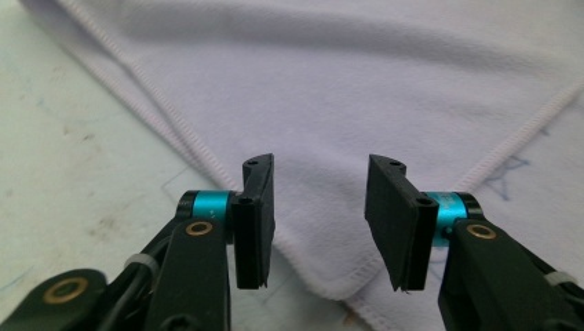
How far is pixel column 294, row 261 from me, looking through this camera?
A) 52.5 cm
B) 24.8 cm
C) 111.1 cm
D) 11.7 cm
D
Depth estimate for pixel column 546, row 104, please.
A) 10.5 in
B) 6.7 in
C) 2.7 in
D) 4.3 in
B
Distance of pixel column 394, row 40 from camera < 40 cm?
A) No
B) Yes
B
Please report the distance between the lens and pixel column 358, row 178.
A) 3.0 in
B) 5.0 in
B
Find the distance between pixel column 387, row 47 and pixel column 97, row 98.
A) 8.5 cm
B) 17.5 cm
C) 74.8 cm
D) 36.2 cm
B
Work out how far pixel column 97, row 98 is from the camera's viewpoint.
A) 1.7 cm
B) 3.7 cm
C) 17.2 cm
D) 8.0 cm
C
